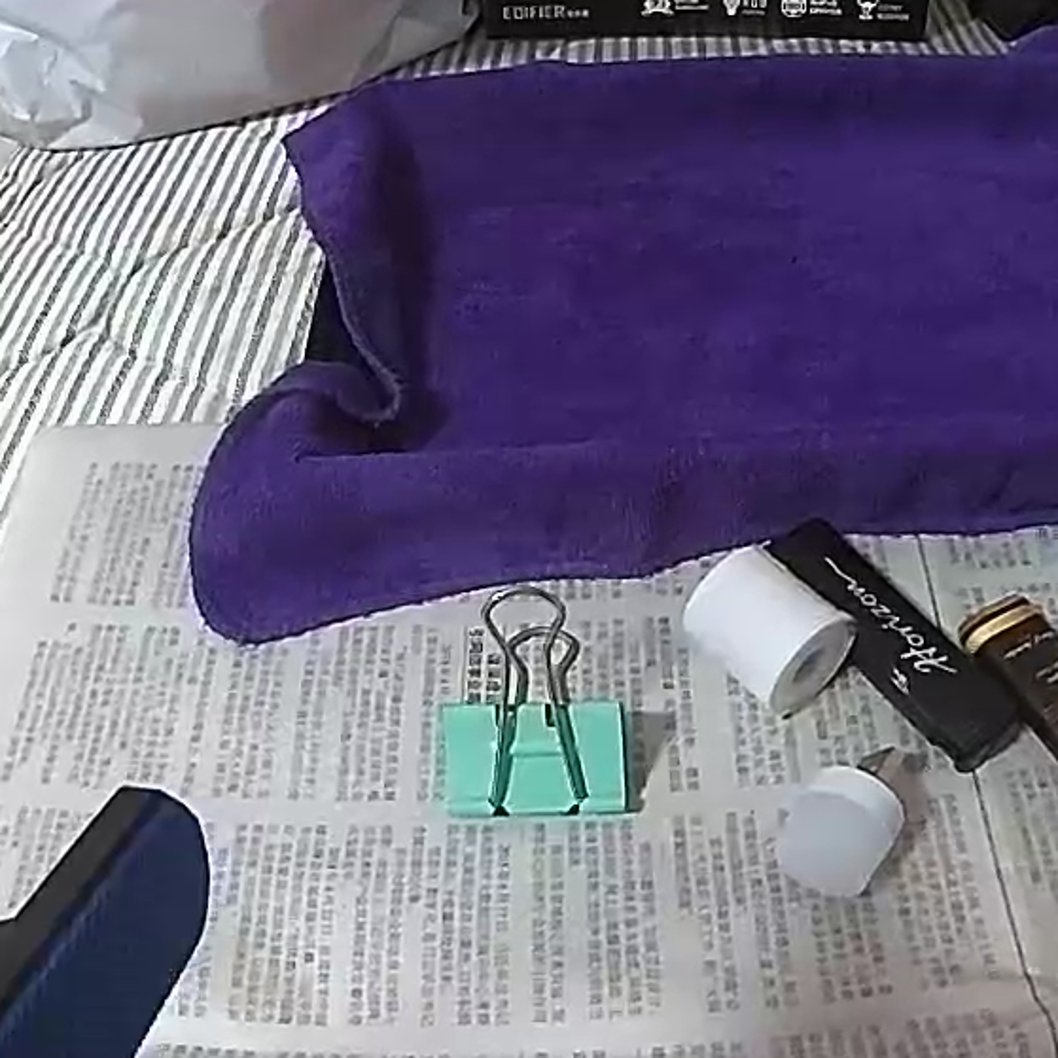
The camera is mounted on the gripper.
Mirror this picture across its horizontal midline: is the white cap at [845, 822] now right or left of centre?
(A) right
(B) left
(A)
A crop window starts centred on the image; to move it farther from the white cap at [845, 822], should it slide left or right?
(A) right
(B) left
(B)
